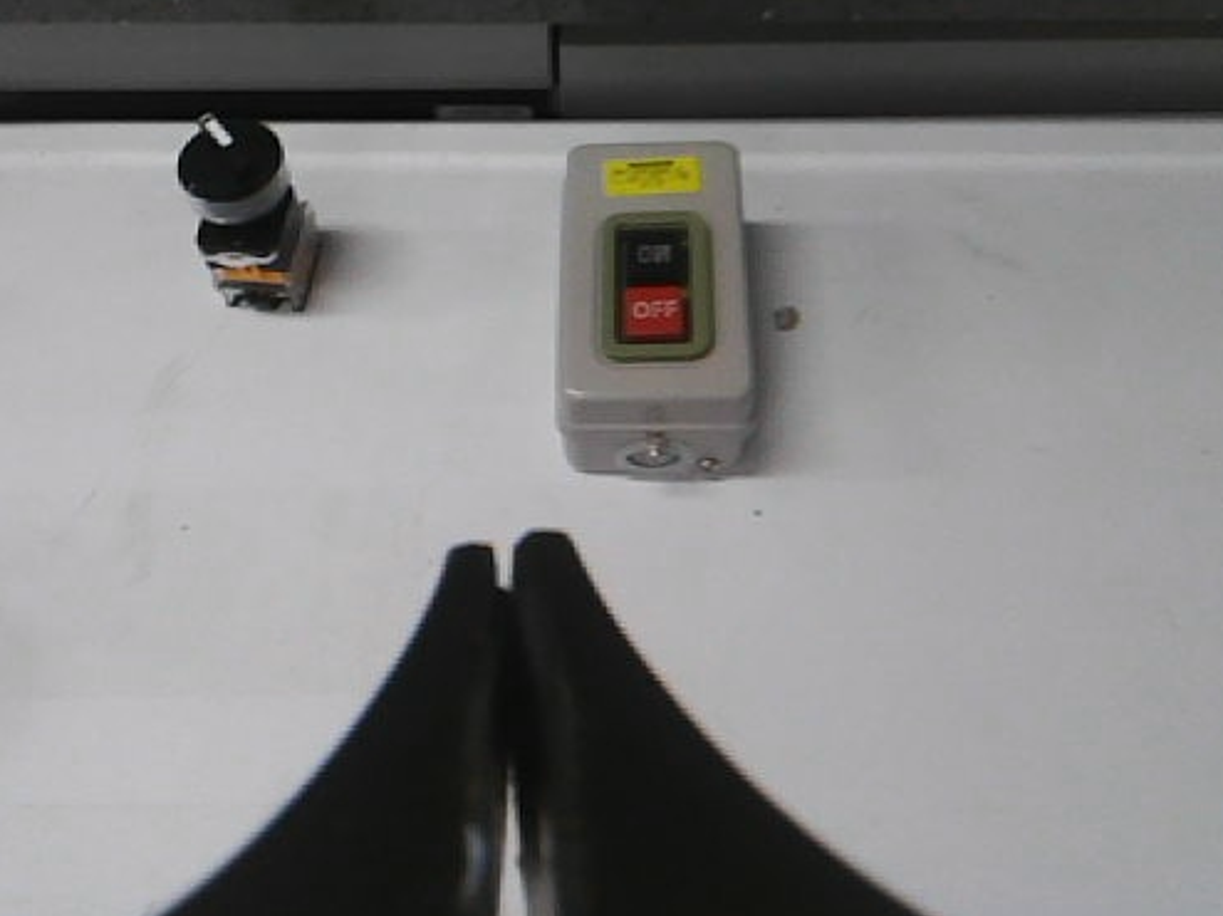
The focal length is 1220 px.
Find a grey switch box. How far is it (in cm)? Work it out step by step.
Location: (652, 293)
Edge pixels: (657, 144), (657, 476)
Span in pixels = 476 - 144 = 332 px
True span ≈ 10.7 cm
Distance from the camera = focal length × true span / span in pixels = 1220 × 10.7 / 332 = 39.3 cm
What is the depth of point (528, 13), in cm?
42.2
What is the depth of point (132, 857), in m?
0.334
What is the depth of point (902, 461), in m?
0.383
